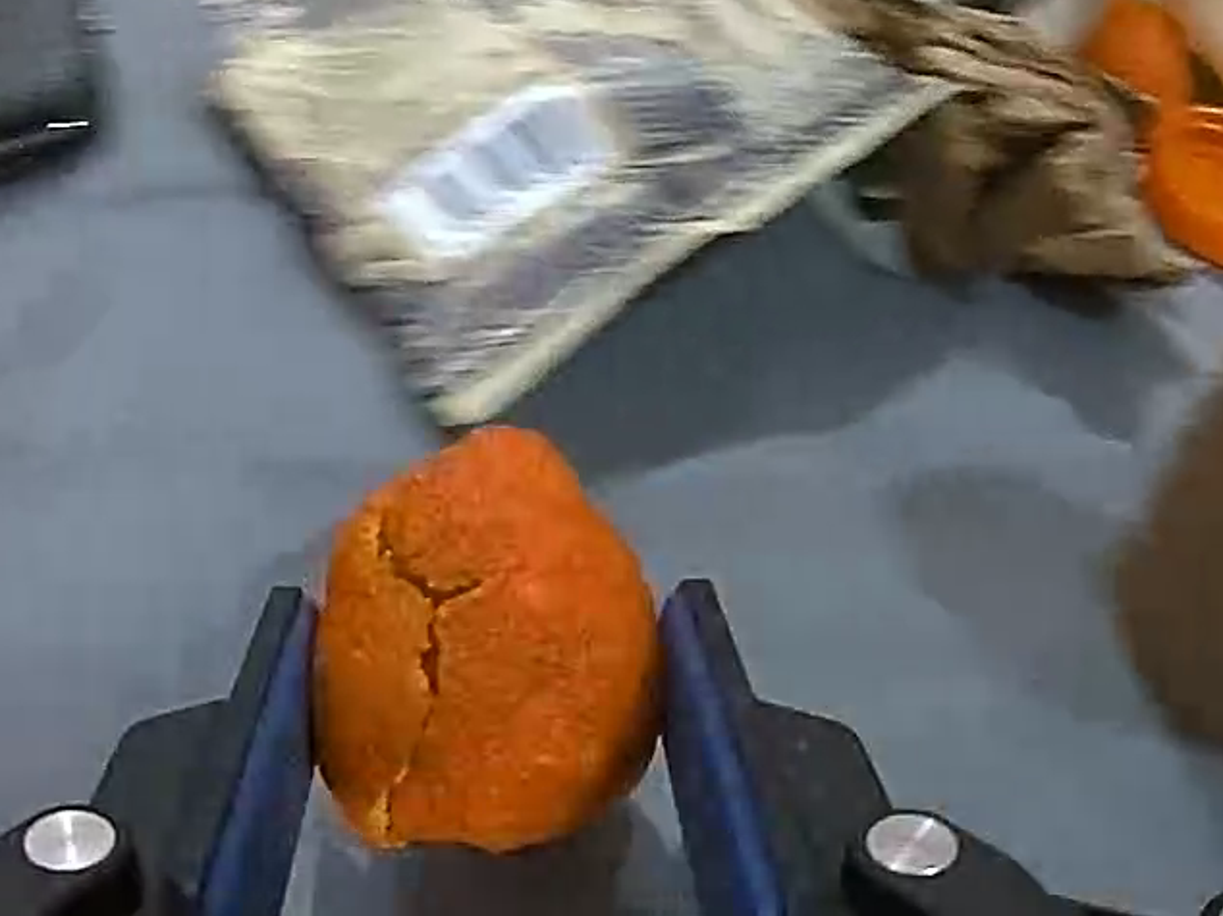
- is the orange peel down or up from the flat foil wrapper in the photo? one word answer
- Down
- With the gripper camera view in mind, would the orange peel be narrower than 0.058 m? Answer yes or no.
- Yes
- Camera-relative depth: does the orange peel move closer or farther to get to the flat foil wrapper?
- Farther
